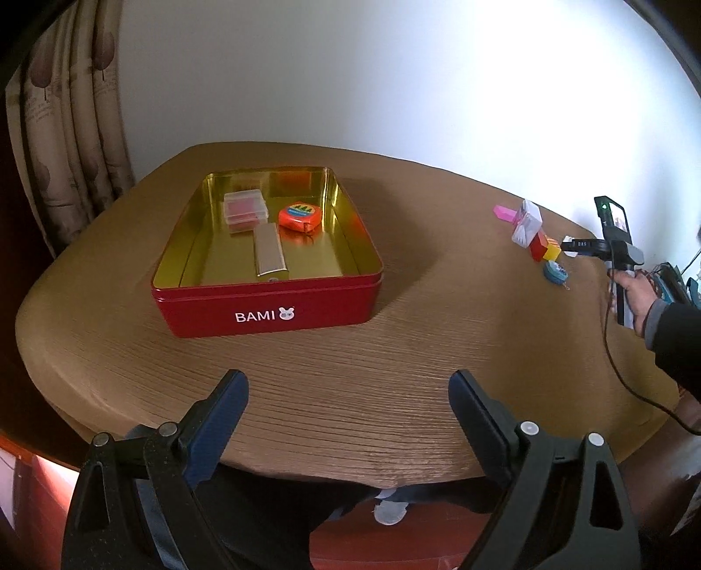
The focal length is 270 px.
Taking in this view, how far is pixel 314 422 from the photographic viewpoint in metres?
0.182

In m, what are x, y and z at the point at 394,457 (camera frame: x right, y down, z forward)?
(0.033, 0.119, 0.171)

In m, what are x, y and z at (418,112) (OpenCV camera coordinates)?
(0.155, -0.411, 0.494)

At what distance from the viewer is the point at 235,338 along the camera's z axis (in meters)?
0.211

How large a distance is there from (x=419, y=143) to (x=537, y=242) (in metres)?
0.350

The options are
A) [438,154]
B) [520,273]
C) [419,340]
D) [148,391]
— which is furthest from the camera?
[438,154]

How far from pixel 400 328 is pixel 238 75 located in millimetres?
596

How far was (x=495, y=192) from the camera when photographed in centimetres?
59.8

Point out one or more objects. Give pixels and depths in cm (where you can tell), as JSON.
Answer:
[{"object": "red BAMI tin", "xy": [262, 307]}, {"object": "curtain", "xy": [65, 131]}, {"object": "orange tape measure", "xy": [299, 216], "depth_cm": 31.0}, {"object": "round brown table", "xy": [394, 359], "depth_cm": 23.0}, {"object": "gold bar", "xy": [269, 251]}]

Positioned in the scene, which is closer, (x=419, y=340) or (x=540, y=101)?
(x=419, y=340)

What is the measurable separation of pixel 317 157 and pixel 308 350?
46.2 cm

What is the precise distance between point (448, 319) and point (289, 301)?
172 mm

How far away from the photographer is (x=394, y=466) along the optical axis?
0.545ft

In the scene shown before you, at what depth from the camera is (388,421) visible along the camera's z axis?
192 millimetres

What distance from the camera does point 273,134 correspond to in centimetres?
52.2

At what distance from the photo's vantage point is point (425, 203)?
1.503ft

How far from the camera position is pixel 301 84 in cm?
43.6

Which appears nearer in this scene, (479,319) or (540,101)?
(479,319)
